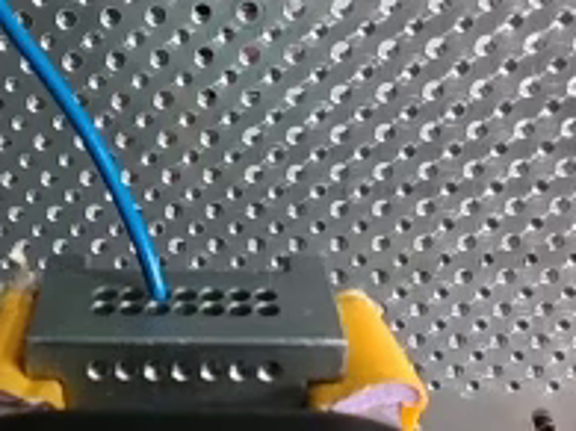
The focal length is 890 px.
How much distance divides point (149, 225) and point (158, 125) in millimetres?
56

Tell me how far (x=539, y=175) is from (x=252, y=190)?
131 millimetres

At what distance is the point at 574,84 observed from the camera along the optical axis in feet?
1.325

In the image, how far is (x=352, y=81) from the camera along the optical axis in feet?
1.311

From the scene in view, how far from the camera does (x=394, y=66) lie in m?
0.396

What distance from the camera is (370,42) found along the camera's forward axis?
390 millimetres

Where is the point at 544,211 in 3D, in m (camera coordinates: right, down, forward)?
(0.119, -0.002, 0.435)

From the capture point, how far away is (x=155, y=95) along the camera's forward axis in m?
0.402

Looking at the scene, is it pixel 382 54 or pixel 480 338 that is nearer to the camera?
pixel 382 54

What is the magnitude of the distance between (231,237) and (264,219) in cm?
1.9

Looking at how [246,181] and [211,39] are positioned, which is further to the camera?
[246,181]

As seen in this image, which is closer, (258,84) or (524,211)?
(258,84)

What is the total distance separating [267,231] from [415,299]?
0.084 m

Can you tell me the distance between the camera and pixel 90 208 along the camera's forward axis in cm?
43.4

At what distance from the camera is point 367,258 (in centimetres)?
44.9

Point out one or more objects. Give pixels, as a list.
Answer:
- blue cable [19,39]
- grey multi-pin connector [181,317]

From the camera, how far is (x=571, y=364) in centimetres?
48.4

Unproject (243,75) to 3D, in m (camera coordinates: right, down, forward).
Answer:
(-0.020, -0.063, 0.397)
